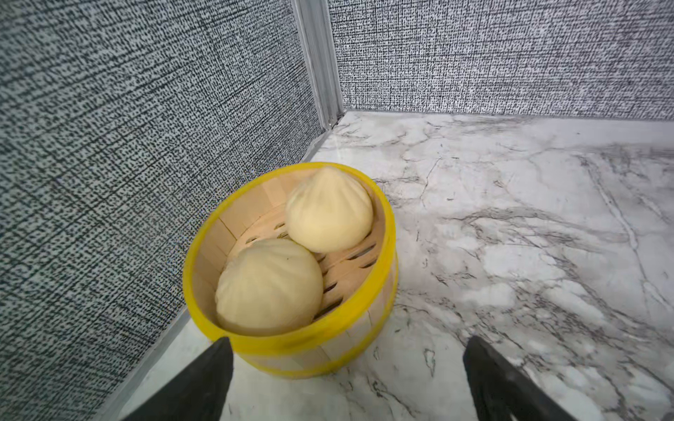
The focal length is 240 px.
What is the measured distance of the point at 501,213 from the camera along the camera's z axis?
0.238 m

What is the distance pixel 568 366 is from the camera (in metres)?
0.151

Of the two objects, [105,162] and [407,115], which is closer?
[105,162]

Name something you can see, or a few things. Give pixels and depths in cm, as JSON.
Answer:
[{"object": "yellow-rimmed bamboo steamer basket", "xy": [386, 218], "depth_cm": 16.5}]

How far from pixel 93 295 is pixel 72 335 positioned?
0.031 metres

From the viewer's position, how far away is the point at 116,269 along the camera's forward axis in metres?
0.213

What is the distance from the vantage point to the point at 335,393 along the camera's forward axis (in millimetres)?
162

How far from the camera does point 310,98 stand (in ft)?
1.414

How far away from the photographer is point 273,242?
164mm

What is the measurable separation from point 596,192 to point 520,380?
10.91 inches

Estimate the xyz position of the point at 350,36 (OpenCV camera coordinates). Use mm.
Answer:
(10, -290, 408)

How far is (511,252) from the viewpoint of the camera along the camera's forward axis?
8.18 inches

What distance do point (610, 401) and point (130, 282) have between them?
0.372 metres

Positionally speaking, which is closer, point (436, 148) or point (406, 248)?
point (406, 248)

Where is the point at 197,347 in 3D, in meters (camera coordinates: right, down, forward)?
(-0.132, 0.112, 0.210)

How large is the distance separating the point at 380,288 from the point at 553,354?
128mm

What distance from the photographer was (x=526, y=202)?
9.52 inches

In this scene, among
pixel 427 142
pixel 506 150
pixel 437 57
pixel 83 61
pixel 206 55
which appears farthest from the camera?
pixel 437 57
